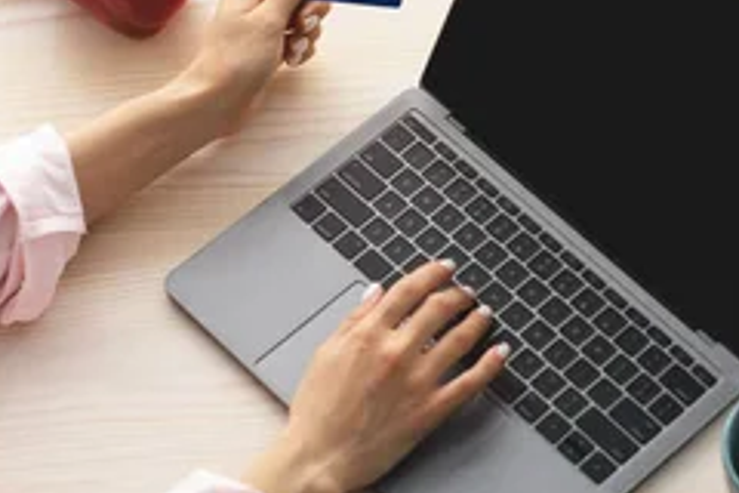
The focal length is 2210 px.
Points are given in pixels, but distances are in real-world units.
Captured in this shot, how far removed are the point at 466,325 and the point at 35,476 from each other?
253 mm

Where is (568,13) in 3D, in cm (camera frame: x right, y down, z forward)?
(11, -13, 128)

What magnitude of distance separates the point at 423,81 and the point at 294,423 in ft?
0.85

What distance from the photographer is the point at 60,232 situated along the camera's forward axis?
51.7 inches

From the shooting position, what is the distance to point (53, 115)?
141cm

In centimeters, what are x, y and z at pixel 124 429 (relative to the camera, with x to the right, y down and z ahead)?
(-14, 10, 127)

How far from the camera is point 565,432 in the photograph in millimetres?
1247

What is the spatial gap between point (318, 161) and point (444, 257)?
107mm

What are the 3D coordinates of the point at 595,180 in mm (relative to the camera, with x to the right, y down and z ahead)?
(133, -39, 1301)

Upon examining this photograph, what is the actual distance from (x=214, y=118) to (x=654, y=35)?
0.97ft

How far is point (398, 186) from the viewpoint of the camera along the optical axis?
1.35 m

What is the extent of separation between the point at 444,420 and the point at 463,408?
16 mm

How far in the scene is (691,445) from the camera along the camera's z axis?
1237 mm

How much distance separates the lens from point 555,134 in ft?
4.32

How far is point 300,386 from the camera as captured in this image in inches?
49.8

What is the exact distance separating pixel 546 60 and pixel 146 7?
276 millimetres

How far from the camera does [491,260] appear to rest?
4.33 feet

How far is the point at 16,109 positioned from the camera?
4.65 feet
